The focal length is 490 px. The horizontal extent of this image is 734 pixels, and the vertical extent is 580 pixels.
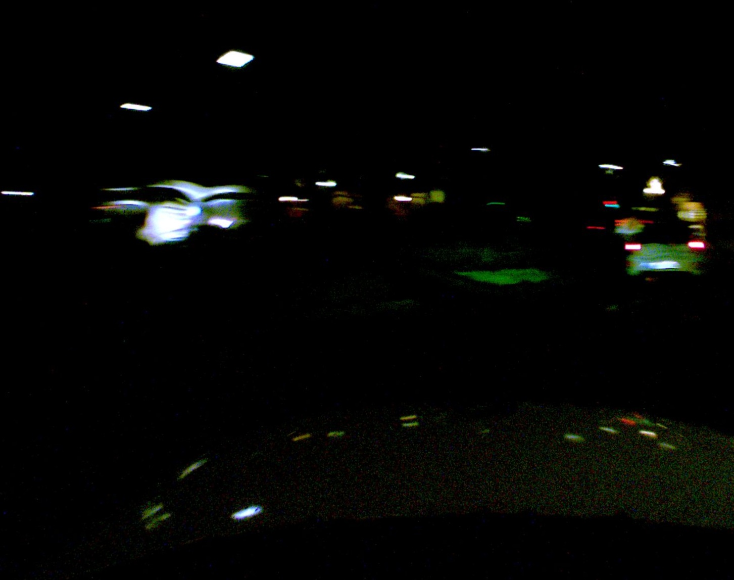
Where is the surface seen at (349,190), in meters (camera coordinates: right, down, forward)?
(-2.02, -12.19, 61.59)

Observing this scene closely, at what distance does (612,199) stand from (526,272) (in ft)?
103

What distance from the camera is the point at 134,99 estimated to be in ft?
33.1

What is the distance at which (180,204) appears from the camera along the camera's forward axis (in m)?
22.7

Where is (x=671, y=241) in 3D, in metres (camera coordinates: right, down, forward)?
(6.57, -0.94, 9.56)

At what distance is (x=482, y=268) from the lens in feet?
39.7

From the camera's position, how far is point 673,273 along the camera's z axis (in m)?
9.54

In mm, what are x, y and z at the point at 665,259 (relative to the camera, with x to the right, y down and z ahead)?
(6445, -572, 9662)

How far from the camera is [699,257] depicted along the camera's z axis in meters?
9.22

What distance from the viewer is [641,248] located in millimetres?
10037

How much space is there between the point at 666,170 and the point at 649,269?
31.4 meters

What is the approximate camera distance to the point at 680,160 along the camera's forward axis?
109 feet

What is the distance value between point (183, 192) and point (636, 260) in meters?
19.0

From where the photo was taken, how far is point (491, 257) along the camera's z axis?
486 inches

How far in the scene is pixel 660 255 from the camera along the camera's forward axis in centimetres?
973
